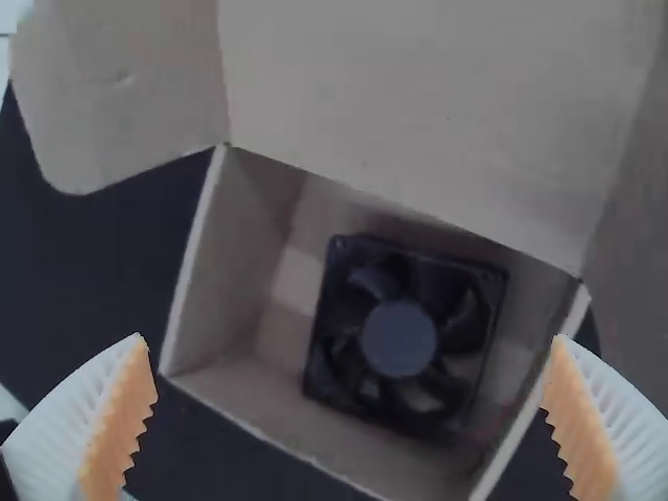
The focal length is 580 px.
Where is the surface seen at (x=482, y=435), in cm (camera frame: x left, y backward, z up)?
(-8.0, -30.4, -9.8)

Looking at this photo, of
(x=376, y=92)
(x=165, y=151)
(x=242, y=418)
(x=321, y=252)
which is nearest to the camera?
(x=376, y=92)

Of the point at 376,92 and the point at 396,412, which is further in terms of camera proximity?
the point at 396,412

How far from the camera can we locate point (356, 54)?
0.182 meters

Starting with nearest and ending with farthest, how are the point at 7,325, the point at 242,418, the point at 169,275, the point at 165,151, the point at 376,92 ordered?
the point at 376,92, the point at 165,151, the point at 242,418, the point at 169,275, the point at 7,325

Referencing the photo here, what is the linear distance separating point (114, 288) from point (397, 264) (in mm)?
229

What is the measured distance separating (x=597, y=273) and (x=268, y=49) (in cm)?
14.2

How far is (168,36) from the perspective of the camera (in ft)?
0.610

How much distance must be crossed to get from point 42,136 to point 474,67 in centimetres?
15.2

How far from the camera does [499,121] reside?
17.6cm

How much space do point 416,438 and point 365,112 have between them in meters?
0.186

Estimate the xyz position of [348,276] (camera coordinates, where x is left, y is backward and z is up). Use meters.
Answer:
(-0.003, -0.298, -0.007)

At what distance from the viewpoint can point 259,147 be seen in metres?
0.240

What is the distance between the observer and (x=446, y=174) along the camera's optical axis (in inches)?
8.02

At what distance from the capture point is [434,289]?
28.5 cm

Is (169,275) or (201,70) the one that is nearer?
(201,70)

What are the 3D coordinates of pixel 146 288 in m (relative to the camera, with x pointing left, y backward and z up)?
(0.140, -0.392, -0.018)

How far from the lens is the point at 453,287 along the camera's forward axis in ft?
0.931

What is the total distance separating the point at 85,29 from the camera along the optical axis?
0.162 metres

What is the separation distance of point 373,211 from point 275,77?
130 mm

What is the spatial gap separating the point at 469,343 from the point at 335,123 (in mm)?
135

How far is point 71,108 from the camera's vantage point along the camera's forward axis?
18.1cm
